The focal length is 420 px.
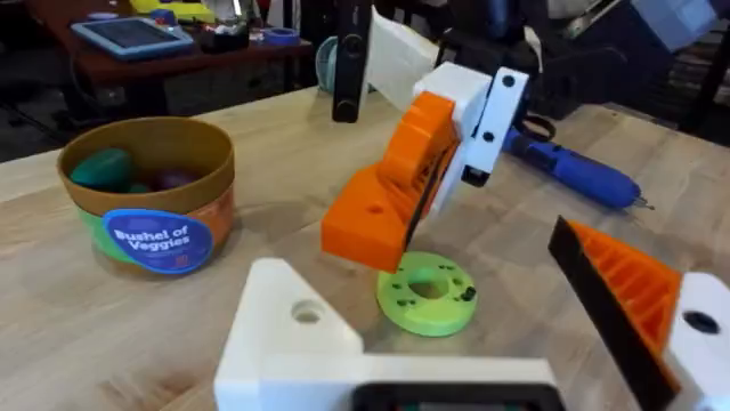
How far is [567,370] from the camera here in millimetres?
332

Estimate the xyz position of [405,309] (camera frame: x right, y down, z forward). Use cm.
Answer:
(3.6, 8.2, 34.2)

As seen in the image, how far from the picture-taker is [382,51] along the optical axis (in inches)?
13.63

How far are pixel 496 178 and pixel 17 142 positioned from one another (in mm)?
2249

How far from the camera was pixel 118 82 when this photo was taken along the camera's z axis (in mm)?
1097

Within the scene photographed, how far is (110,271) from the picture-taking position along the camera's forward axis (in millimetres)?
371

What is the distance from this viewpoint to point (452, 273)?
0.382 meters

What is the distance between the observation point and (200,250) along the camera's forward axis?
1.167ft

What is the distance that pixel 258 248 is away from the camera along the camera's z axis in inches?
16.26

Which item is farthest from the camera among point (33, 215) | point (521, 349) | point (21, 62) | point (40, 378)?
point (21, 62)

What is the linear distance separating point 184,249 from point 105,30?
1.209 m

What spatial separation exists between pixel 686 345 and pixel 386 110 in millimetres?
663

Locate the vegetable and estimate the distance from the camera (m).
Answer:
[103, 170], 0.347 m

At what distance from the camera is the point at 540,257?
442mm

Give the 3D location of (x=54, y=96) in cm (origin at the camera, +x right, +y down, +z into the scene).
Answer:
(-160.8, -59.2, 217.0)

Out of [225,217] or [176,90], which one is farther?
[176,90]

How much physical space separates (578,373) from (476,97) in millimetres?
241

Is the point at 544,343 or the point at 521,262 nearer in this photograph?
the point at 544,343
